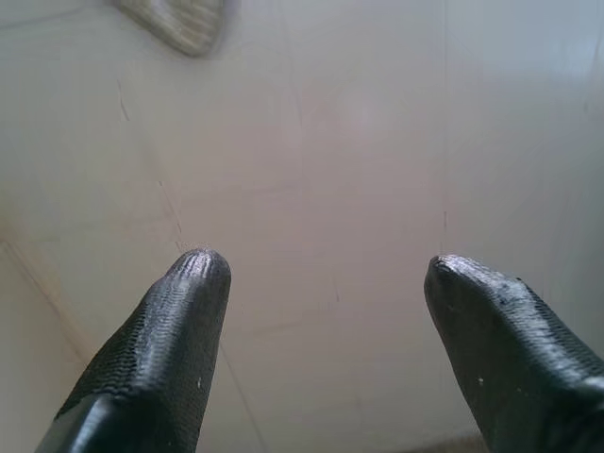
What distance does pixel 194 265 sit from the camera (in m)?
0.088

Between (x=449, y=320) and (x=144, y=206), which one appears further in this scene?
(x=144, y=206)

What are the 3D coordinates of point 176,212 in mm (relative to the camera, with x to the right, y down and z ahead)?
(-176, -18, 525)

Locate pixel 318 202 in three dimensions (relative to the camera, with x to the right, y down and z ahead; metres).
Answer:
(0.020, -0.034, 0.553)

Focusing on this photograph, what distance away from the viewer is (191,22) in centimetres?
41.0

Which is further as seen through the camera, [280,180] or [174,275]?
[280,180]

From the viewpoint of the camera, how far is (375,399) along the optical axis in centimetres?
81.5

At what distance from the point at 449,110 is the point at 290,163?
0.228 meters

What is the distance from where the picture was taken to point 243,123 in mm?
478

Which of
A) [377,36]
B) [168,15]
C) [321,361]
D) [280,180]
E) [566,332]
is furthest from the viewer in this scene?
[321,361]

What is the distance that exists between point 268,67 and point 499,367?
0.444 m

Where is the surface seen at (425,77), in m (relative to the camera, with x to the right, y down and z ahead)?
(0.154, -0.190, 0.488)

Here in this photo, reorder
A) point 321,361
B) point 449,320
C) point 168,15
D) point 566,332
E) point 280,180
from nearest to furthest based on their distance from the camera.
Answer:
point 566,332 < point 449,320 < point 168,15 < point 280,180 < point 321,361

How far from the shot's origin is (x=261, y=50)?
17.31 inches

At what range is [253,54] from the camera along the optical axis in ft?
1.445

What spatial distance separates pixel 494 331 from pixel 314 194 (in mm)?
481

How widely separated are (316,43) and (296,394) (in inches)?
25.59

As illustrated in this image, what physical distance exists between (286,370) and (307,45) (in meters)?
0.578

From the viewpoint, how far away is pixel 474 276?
8.2 cm

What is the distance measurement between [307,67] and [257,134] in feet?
0.334

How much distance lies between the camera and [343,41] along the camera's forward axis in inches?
17.72

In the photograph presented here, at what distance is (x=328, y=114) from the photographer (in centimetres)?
49.1

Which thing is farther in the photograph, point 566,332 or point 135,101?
point 135,101
